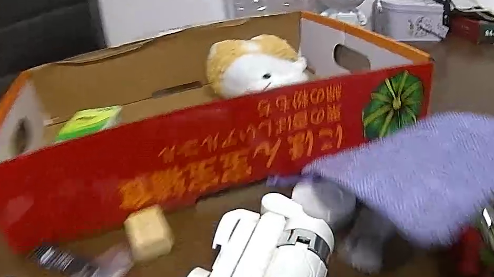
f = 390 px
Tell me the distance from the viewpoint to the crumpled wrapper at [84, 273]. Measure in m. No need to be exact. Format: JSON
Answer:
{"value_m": 0.21}
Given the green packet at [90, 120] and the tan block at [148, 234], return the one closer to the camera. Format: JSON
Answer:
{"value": "tan block"}
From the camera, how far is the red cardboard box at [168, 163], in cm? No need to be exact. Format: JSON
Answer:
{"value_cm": 23}
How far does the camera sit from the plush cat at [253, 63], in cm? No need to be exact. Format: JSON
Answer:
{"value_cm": 33}
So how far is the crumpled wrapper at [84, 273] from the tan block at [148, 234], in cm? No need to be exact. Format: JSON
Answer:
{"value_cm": 4}
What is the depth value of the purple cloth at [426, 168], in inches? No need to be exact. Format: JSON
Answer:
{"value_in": 7}
